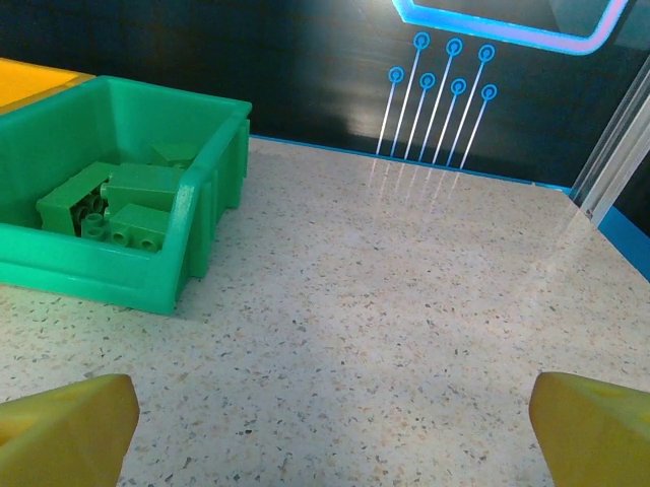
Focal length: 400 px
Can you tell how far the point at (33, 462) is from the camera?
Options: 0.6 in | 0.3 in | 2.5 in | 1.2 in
2.5 in

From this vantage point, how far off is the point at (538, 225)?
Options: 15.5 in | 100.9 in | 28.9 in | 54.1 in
15.5 in

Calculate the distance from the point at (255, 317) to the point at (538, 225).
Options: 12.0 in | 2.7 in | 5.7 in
12.0 in

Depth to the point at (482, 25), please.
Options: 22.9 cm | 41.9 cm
41.9 cm

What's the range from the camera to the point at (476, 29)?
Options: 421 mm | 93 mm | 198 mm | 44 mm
421 mm

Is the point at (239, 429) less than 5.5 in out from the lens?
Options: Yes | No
No

